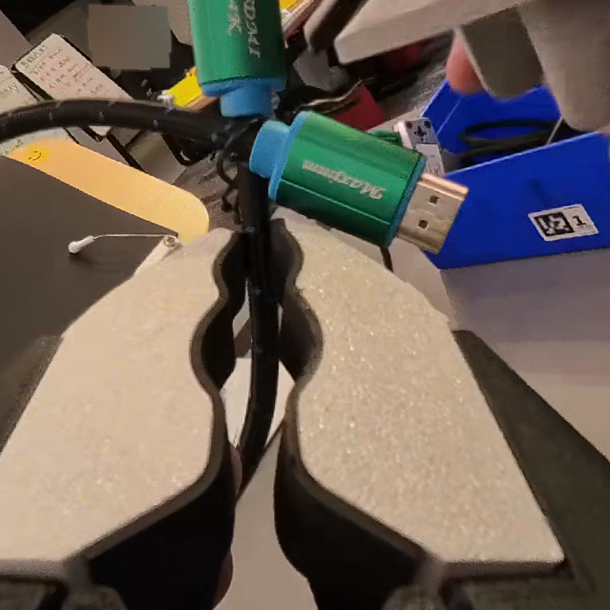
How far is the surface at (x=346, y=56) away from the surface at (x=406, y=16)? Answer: 14 millimeters
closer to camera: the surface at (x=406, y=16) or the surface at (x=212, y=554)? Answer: The surface at (x=212, y=554) is closest.
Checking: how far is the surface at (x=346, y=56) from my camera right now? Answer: Roughly 126 millimeters from the viewpoint.
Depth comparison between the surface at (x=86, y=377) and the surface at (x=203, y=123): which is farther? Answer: the surface at (x=203, y=123)
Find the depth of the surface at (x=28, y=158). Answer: Depth: 601 millimeters.
